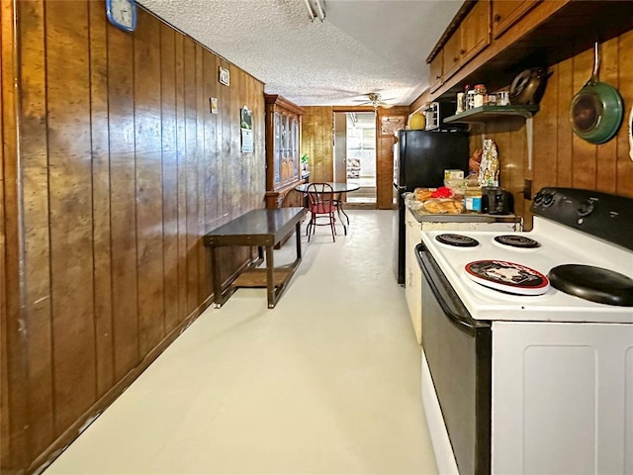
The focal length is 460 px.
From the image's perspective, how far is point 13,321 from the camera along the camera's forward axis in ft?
5.57

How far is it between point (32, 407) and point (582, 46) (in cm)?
260

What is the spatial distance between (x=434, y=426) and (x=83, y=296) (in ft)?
5.35

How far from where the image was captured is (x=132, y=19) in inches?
97.4

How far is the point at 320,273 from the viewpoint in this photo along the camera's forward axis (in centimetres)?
485

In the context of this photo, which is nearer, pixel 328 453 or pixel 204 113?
pixel 328 453

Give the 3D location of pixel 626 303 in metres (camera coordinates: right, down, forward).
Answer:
(0.77, 0.16, 1.14)

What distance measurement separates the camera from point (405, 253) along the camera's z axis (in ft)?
13.6

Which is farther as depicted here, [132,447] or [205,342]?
[205,342]

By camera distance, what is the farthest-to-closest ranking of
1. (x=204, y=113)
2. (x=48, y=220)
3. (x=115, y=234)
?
1. (x=204, y=113)
2. (x=115, y=234)
3. (x=48, y=220)

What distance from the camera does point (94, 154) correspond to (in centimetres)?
216

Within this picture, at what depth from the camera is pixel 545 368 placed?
3.75ft

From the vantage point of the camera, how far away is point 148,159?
273 centimetres

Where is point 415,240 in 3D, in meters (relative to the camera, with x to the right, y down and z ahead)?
(0.66, 0.02, 3.06)

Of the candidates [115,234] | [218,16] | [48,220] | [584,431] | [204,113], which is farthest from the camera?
[204,113]

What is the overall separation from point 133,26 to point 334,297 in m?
2.56

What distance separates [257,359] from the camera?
2.82m

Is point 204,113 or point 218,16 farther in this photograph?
point 204,113

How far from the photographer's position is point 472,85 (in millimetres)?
3195

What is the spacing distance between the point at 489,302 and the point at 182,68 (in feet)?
9.28

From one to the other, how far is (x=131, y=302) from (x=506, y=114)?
238cm

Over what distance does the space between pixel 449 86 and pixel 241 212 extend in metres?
2.47

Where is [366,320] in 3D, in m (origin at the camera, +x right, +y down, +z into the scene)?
(0.38, 0.62, 3.48)
